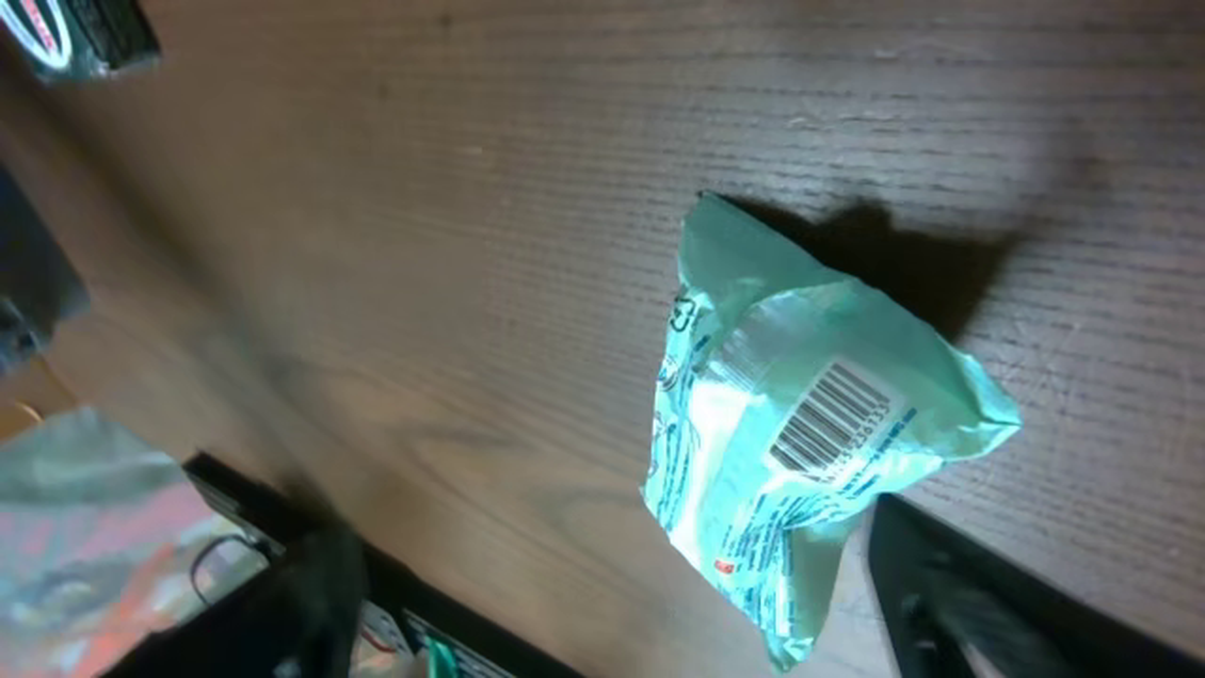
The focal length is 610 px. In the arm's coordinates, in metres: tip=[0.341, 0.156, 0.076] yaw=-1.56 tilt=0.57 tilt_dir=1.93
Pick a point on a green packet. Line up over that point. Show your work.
Green packet: pixel (821, 402)
Going straight down, the gripper lands at: (722, 382)
Error right in the image ≈ 0.020 m
Error up in the image ≈ 0.003 m
Image right, in the arm's axes = (cos(yaw), sin(yaw)) = (cos(-1.56), sin(-1.56)) = (0.011, -1.000)
Image up, in the arm's axes = (-sin(yaw), cos(yaw)) = (1.000, 0.011)
Move = error right × image right + error up × image up = 0.020 × (0.011, -1.000) + 0.003 × (1.000, 0.011) = (0.003, -0.020) m
Goal = tip + move = (0.341, 0.156) + (0.003, -0.020) = (0.344, 0.136) m
Length of the move = √(0.003² + (-0.020)²) = 0.02022 m
Lined up already (within 0.02 m)? 0.02022 ≥ 0.02, so no
